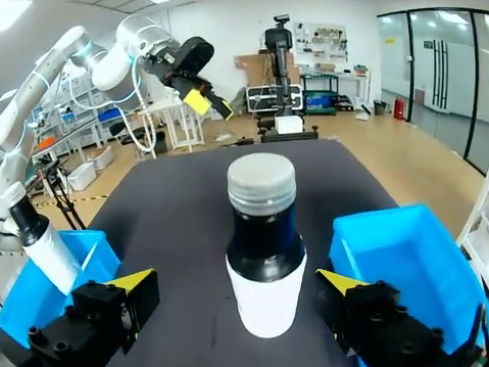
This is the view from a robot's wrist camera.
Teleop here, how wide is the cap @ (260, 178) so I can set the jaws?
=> approx. 3.7 centimetres
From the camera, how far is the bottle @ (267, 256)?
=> approx. 13.5 centimetres
